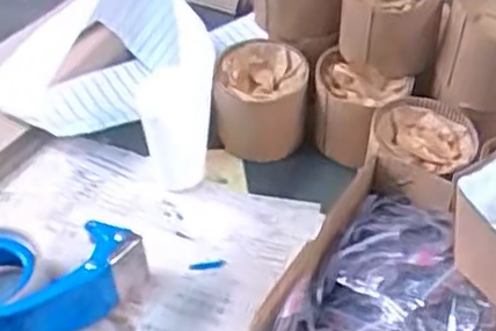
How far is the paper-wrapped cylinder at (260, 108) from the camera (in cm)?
73.3
